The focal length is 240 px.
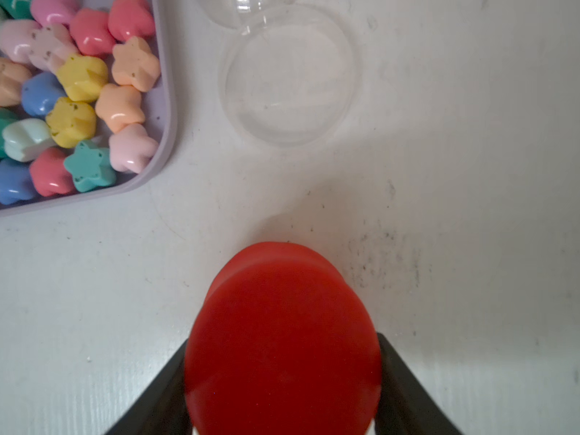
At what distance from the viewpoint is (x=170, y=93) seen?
12.3 centimetres

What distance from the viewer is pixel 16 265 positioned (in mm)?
132

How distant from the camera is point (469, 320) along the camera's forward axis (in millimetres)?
121

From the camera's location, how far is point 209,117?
0.128 m

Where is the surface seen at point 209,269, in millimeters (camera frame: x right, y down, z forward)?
(-42, 25, 126)

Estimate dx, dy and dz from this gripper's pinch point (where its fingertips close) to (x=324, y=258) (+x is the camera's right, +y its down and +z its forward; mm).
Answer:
(22, -30, 26)

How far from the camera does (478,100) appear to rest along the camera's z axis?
0.123 m

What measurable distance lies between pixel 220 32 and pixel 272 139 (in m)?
0.063

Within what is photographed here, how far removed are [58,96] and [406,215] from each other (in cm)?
18.8

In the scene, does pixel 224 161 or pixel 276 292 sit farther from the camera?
pixel 224 161

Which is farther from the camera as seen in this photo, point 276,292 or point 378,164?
point 378,164

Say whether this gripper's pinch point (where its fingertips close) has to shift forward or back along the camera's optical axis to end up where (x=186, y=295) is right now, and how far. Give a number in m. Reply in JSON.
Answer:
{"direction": "forward", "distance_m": 0.031}

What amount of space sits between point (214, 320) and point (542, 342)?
149mm

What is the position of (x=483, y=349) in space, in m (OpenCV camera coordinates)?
(0.090, 0.058, 0.121)

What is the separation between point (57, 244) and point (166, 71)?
0.110 m

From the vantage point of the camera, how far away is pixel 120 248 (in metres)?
0.129

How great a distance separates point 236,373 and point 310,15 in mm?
154

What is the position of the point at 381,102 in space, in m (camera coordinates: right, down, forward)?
(0.046, -0.054, 0.125)

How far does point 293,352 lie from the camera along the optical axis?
0.070 m

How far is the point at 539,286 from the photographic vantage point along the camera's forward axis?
0.120m

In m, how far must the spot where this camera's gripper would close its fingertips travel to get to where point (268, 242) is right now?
0.046

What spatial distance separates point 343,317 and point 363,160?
7.8 centimetres

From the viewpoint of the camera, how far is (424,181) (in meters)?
0.123

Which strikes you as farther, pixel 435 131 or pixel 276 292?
pixel 435 131

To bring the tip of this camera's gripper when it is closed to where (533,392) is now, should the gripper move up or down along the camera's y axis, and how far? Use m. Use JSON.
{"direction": "down", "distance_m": 0.026}
